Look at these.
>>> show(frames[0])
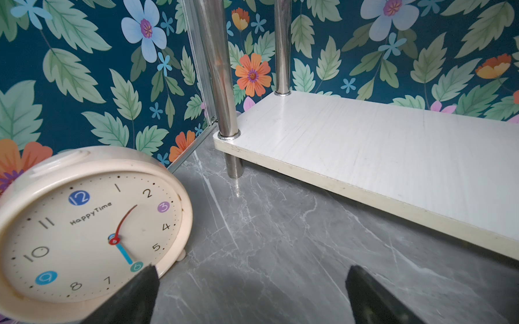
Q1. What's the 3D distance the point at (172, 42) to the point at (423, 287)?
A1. about 19.4 inches

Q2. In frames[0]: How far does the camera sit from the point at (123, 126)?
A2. about 12.0 inches

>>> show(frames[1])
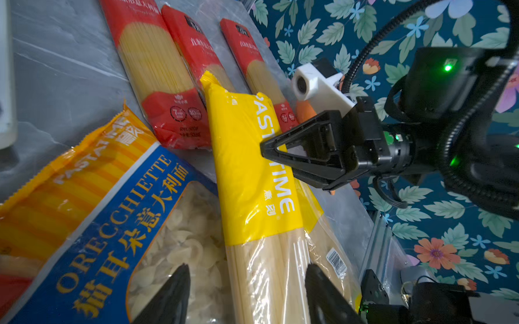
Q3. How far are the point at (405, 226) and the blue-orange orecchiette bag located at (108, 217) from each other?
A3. about 27.0 inches

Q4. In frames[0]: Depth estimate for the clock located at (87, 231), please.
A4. about 5.2 inches

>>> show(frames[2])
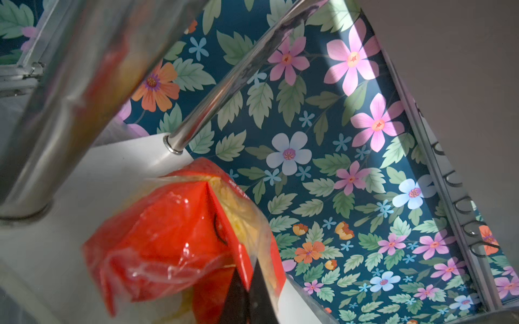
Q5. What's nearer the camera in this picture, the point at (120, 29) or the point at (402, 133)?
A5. the point at (120, 29)

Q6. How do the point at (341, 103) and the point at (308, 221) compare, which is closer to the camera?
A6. the point at (341, 103)

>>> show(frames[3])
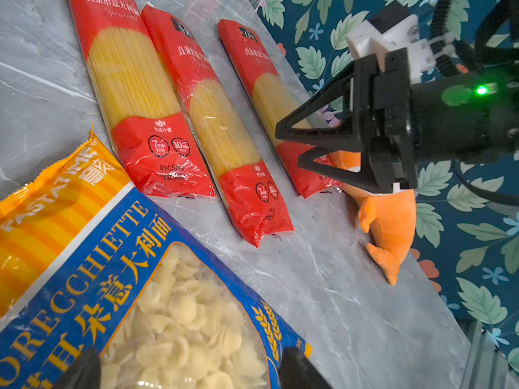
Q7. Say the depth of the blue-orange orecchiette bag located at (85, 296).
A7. about 5.3 inches

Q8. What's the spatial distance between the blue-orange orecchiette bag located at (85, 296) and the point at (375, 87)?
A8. about 9.0 inches

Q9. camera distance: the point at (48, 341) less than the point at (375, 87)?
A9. yes

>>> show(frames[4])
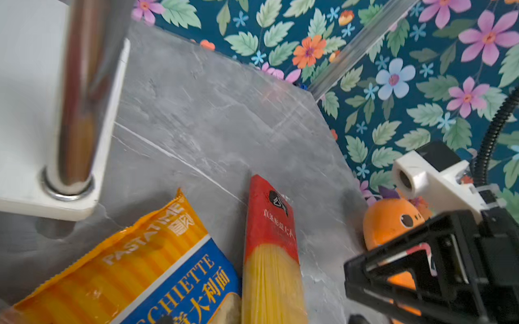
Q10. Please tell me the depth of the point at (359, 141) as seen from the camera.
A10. about 27.4 inches

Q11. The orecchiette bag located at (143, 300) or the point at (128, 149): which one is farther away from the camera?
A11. the point at (128, 149)

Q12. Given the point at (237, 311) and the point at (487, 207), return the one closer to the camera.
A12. the point at (487, 207)

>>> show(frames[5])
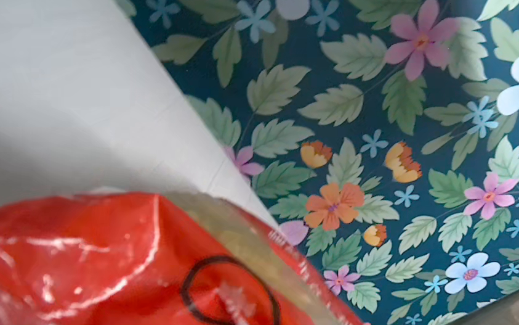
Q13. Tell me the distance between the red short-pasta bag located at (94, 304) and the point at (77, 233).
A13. about 0.6 inches

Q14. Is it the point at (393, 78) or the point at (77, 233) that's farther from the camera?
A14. the point at (393, 78)

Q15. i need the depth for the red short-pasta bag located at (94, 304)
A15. about 3.5 inches

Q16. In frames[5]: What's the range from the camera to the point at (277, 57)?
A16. about 17.0 inches

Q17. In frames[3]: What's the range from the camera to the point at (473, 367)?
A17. about 19.3 inches

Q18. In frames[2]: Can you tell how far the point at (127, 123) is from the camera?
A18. about 12.7 inches

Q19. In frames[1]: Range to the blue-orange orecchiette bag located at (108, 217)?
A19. about 5.6 inches

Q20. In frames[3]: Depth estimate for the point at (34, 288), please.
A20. about 4.8 inches

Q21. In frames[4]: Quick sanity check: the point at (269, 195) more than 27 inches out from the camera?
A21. no

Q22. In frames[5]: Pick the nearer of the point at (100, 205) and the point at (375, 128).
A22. the point at (100, 205)

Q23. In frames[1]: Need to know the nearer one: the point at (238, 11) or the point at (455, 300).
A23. the point at (455, 300)

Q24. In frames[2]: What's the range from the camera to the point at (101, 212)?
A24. about 5.3 inches

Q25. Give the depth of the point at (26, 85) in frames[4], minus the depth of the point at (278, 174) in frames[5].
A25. -11.8 inches

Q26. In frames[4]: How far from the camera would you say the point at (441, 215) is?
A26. about 7.0 inches

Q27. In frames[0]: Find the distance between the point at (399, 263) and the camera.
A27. about 7.3 inches

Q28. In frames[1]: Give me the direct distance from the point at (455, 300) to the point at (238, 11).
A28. about 28.1 inches

